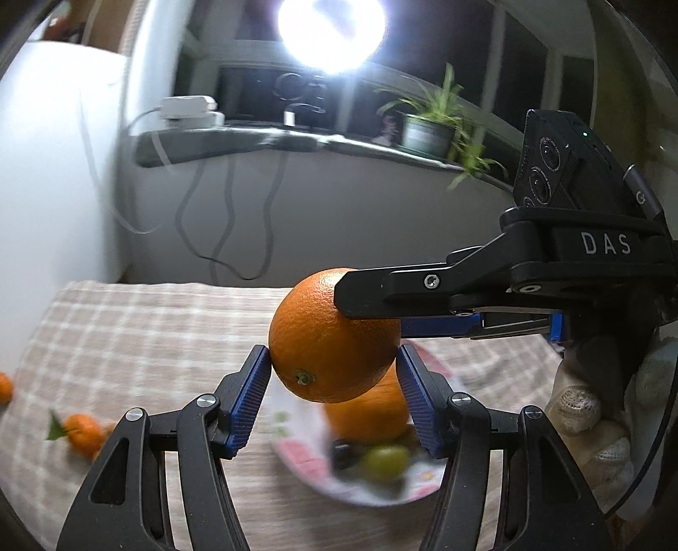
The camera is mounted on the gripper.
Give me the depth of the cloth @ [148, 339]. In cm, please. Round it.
23 cm
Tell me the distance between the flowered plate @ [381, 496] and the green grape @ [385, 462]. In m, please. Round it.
0.03 m
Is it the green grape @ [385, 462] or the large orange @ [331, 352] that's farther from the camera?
The green grape
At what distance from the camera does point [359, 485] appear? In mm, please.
140 mm
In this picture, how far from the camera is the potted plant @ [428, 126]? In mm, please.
576 mm
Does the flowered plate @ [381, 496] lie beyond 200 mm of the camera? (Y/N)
N
